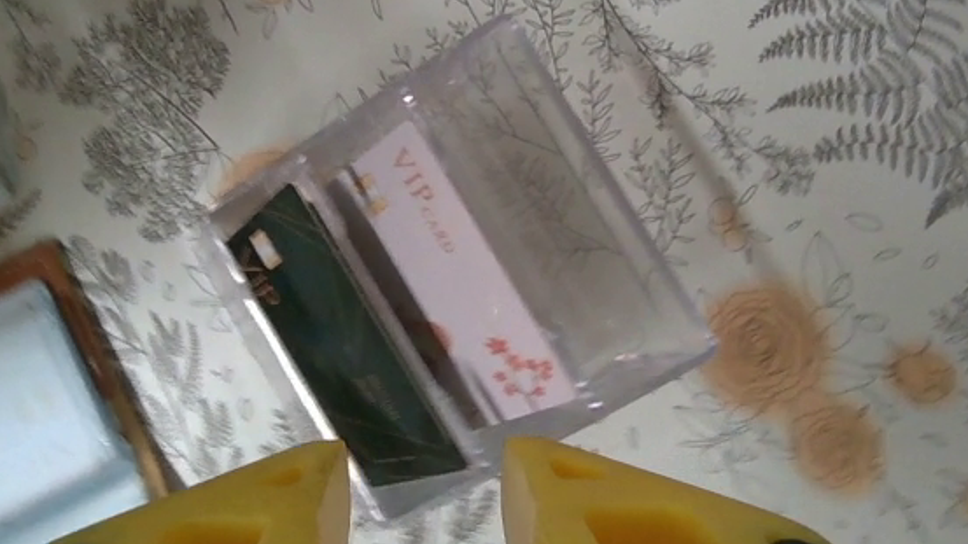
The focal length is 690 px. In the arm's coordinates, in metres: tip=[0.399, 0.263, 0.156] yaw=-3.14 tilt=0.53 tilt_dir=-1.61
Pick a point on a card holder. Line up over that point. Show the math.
Card holder: pixel (491, 277)
Spot straight below the gripper: (415, 370)
Error right in the picture ~ 0.020 m
Error up in the picture ~ 0.025 m
Picture right, in the arm's axes = (cos(yaw), sin(yaw)) = (cos(-3.14), sin(-3.14)) = (-1.000, -0.002)
Picture up, in the arm's axes = (-sin(yaw), cos(yaw)) = (0.002, -1.000)
Move = error right * picture right + error up * picture up = 0.020 * (-1.000, -0.002) + 0.025 * (0.002, -1.000) = (-0.020, -0.025) m
Goal = tip + move = (0.399, 0.263) + (-0.020, -0.025) = (0.379, 0.238) m
Length of the move = sqrt((-0.020)**2 + (-0.025)**2) = 0.032 m
Lined up before the move (within 0.02 m)? 0.032 >= 0.02, so no
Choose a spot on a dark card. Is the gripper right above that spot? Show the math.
Dark card: pixel (352, 348)
Spot straight below the gripper: (415, 370)
Error right in the picture ~ -0.018 m
Error up in the picture ~ 0.005 m
Picture right, in the arm's axes = (cos(yaw), sin(yaw)) = (cos(-3.14), sin(-3.14)) = (-1.000, -0.002)
Picture up, in the arm's axes = (-sin(yaw), cos(yaw)) = (0.002, -1.000)
Move = error right * picture right + error up * picture up = -0.018 * (-1.000, -0.002) + 0.005 * (0.002, -1.000) = (0.018, -0.005) m
Goal = tip + move = (0.399, 0.263) + (0.018, -0.005) = (0.417, 0.258) m
Length of the move = sqrt(0.018**2 + (-0.005)**2) = 0.019 m
Lined up (within 0.02 m)? 0.019 < 0.02, so yes
